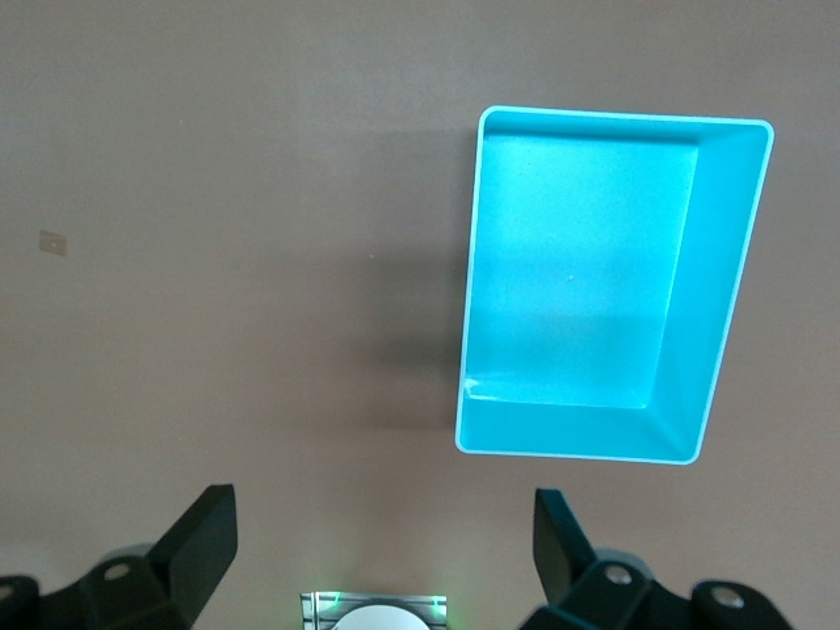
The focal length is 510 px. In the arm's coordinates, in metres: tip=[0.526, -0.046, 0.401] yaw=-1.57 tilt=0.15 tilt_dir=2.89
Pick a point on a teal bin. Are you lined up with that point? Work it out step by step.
Teal bin: at (715, 302)
Going straight down, the gripper lands at: (422, 277)
Offset right in the image ~ 0.275 m
Offset up in the image ~ -0.011 m
Image right, in the arm's axes = (cos(yaw), sin(yaw)) = (cos(-1.57), sin(-1.57)) = (0.001, -1.000)
Image up, in the arm's axes = (-sin(yaw), cos(yaw)) = (1.000, 0.001)
Move = offset right * image right + offset up * image up = 0.275 * (0.001, -1.000) + (-0.011) * (1.000, 0.001) = (-0.011, -0.275) m
Goal = tip + move = (0.526, -0.046) + (-0.011, -0.275) = (0.515, -0.321) m
Distance to move = sqrt((-0.011)**2 + (-0.275)**2) = 0.275 m
Lined up (within 0.02 m)? 0.275 >= 0.02, so no
